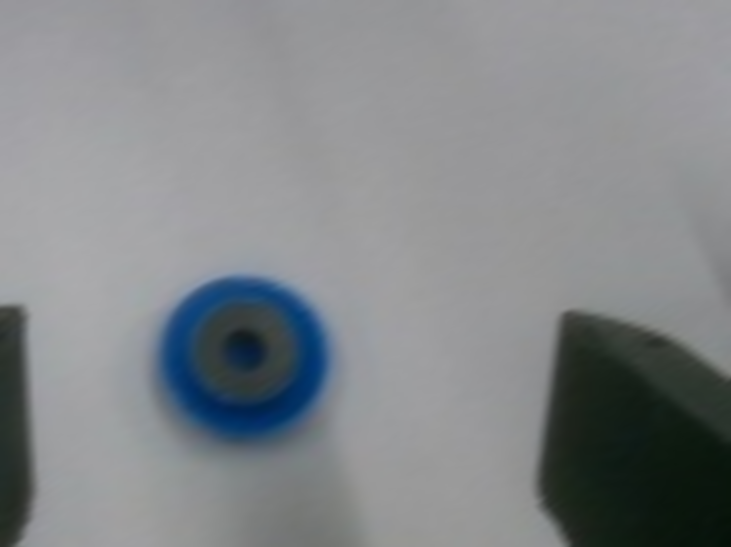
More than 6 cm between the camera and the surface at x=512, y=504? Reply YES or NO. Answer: YES.
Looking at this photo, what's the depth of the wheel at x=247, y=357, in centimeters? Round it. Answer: About 15 cm.
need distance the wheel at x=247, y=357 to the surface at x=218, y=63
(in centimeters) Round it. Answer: About 6 cm.
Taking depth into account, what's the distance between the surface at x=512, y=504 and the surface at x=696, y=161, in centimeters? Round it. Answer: About 8 cm.
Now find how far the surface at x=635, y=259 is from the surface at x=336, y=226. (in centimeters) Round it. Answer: About 6 cm.
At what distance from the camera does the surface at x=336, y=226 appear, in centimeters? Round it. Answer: About 17 cm.
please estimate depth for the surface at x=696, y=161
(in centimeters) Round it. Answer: About 19 cm.
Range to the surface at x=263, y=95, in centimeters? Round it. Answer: About 18 cm.
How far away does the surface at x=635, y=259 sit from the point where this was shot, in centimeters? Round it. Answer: About 18 cm.
